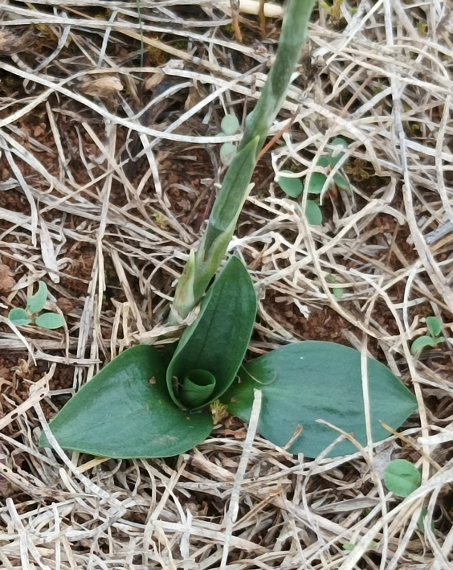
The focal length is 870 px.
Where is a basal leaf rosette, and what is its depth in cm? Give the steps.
Pixel: (161, 392)
Opposite edges: (82, 452), (255, 304)
Span in the image = √((255 − 82)² + (452 − 304)²) = 228 px
Real span ≈ 3.4 cm
Distance from the camera = focal length × real span ÷ span in the image = 870 × 3.4 ÷ 228 = 13.0 cm
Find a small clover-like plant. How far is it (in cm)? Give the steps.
Pixel: (317, 181)
Opposite edges: (305, 214), (348, 143)
Span in the image = √((348 − 305)² + (214 − 143)²) = 83 px
Real span ≈ 1.3 cm
Distance from the camera = focal length × real span ÷ span in the image = 870 × 1.3 ÷ 83 = 13.6 cm
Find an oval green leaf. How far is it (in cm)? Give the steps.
Pixel: (318, 397)
Opposite edges: (228, 391), (416, 403)
Span in the image = √((416 − 228)² + (403 − 391)²) = 188 px
Real span ≈ 2.8 cm
Distance from the camera = focal length × real span ÷ span in the image = 870 × 2.8 ÷ 188 = 13.0 cm
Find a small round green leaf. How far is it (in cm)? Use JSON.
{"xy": [401, 477], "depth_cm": 12.6}
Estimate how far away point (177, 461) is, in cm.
12.9
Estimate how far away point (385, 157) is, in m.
0.142
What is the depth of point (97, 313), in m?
0.133
